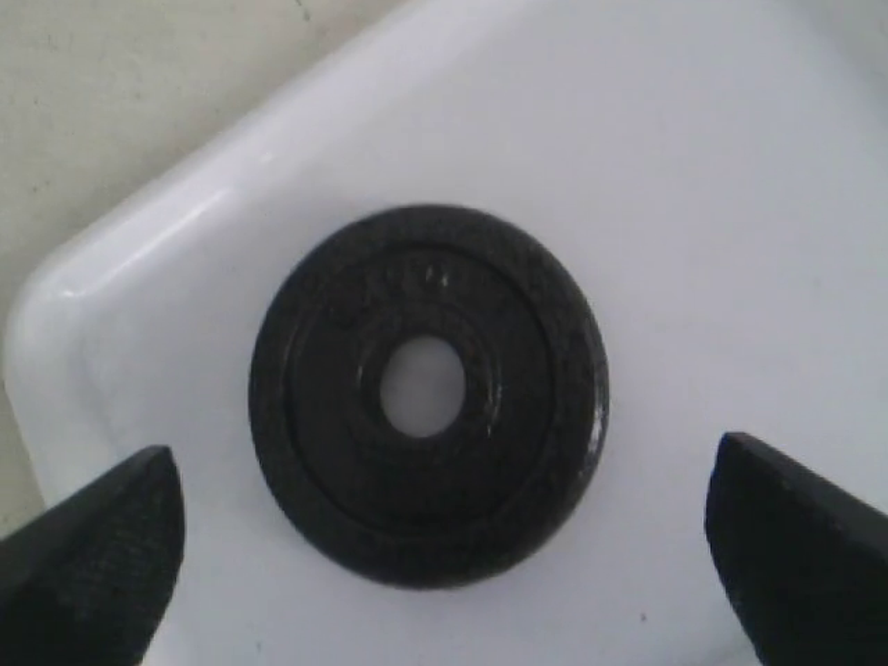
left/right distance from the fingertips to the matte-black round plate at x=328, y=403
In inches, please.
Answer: 1.2 in left
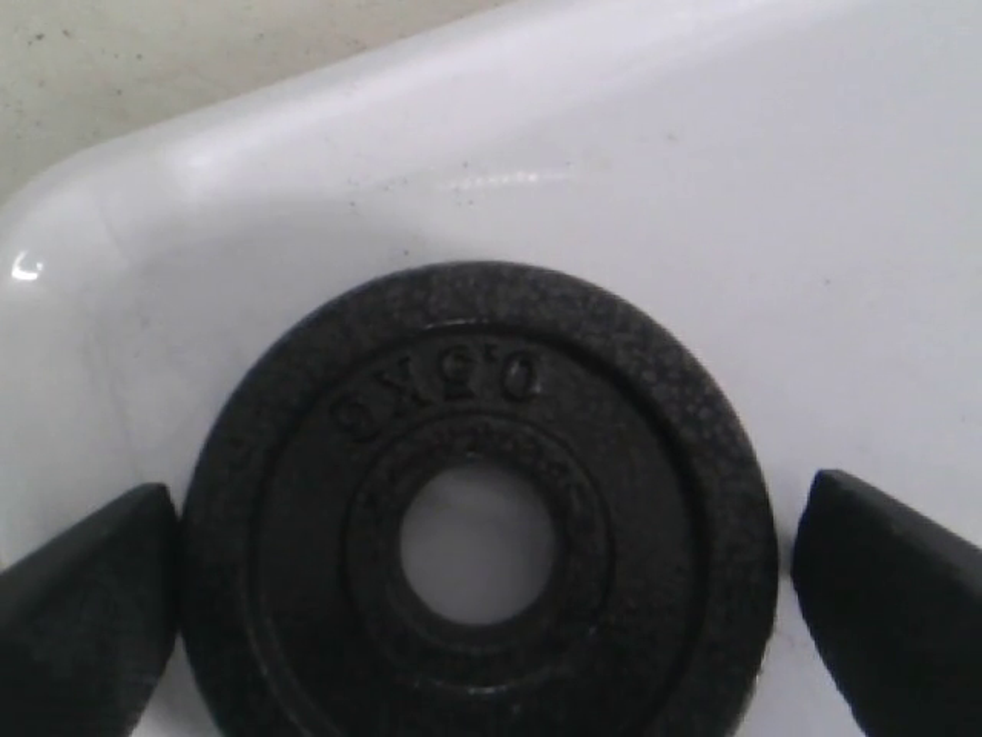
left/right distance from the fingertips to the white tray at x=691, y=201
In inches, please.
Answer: 1.3 in right
